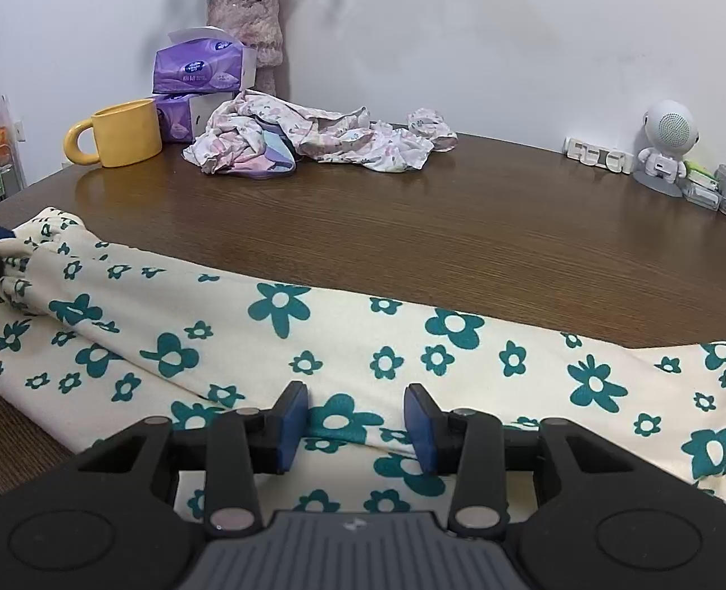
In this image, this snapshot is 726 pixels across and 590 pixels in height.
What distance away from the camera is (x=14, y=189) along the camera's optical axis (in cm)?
129.2

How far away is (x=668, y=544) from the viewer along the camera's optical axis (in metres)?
0.039

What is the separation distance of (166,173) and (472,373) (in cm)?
42.0

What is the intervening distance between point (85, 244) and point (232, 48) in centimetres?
39.1

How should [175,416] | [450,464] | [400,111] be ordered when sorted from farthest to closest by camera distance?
[400,111]
[175,416]
[450,464]

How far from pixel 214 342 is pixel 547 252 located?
24.4 cm

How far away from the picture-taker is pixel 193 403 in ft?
0.503

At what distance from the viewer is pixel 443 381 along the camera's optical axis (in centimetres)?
17.2

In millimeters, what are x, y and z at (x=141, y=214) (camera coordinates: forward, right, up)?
(344, -205, 74)

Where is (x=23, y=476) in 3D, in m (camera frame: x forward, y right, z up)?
(0.126, -0.149, -0.080)

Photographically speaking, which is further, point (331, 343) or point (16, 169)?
point (16, 169)

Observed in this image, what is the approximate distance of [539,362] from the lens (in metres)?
0.175

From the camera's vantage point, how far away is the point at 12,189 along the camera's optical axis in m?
1.280

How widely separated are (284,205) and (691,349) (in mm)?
321

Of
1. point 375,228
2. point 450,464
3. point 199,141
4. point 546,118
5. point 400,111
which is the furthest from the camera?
point 400,111

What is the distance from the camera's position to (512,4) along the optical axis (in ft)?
1.587

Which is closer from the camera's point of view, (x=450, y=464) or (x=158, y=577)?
(x=158, y=577)

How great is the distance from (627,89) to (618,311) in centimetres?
45.9

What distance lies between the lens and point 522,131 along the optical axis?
58.6cm

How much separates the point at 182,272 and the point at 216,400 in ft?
0.276

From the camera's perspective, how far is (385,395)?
0.168 metres

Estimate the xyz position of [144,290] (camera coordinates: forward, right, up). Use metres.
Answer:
(0.199, -0.115, 0.003)

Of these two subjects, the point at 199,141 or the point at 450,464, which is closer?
the point at 450,464
